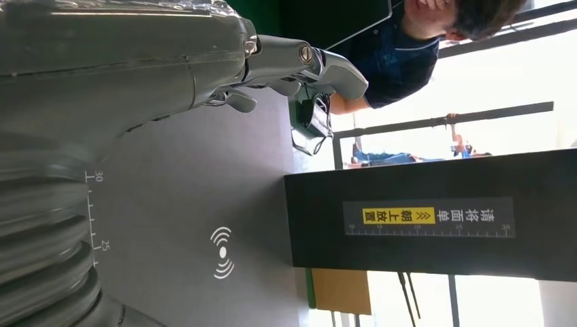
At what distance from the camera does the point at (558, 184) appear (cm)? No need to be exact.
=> The depth is 29 centimeters.
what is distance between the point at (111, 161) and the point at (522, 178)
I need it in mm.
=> That's roughly 380 millimeters.
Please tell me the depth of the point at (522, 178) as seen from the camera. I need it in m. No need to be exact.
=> That's 0.30 meters.
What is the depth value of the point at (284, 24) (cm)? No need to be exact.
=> That's 50 centimeters.
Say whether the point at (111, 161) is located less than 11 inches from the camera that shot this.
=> yes
